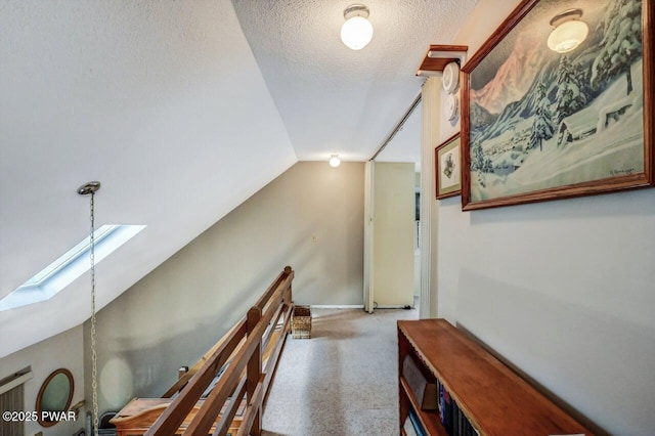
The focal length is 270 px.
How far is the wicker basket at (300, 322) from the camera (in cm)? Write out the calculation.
Endpoints: (302, 305), (301, 339)
Real span ≈ 37.2 cm
Apparent span = sqrt((302 - 301)^2 + (339 - 305)^2) = 34 px
Depth = focal length * real span / apparent span = 270 * 37.2 / 34 = 295.4 cm
